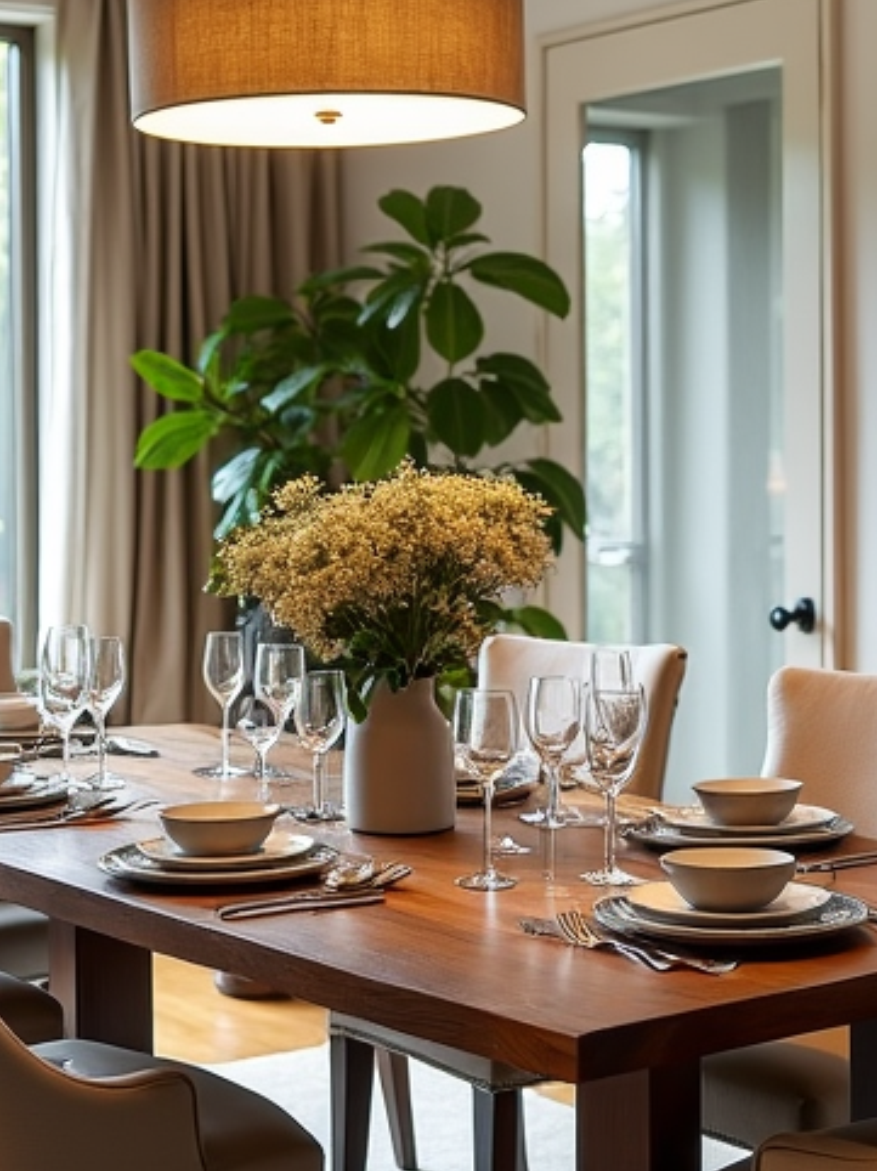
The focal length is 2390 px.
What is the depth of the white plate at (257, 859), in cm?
281.2
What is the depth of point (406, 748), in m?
3.111
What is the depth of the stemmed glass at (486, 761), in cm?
282.6
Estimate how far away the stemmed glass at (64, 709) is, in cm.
354.9
